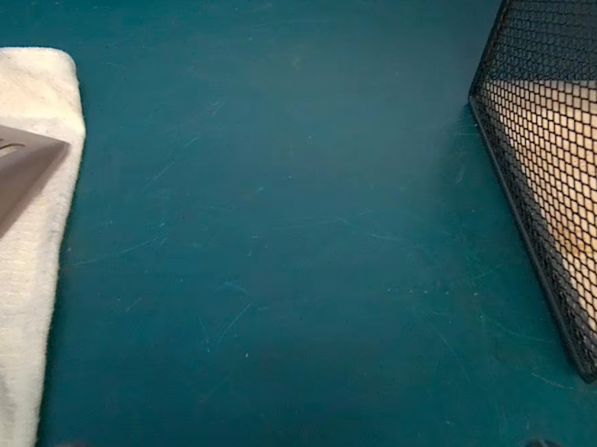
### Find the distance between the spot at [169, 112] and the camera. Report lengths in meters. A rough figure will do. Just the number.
0.24

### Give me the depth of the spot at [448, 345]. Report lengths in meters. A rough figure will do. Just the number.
0.17

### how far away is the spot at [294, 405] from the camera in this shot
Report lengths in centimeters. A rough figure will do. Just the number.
16

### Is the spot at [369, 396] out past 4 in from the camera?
Yes

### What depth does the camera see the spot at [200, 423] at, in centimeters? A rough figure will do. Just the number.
16

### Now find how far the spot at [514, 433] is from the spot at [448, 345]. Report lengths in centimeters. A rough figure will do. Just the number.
3

